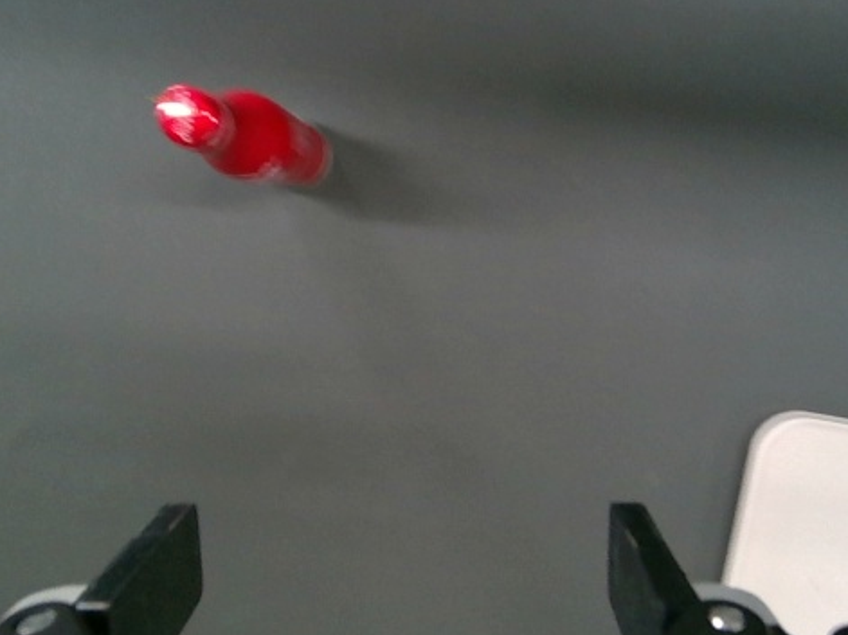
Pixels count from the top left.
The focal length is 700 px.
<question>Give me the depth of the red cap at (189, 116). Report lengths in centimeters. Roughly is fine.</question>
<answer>34 cm.</answer>
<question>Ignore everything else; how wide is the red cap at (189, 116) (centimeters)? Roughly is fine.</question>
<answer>3 cm.</answer>
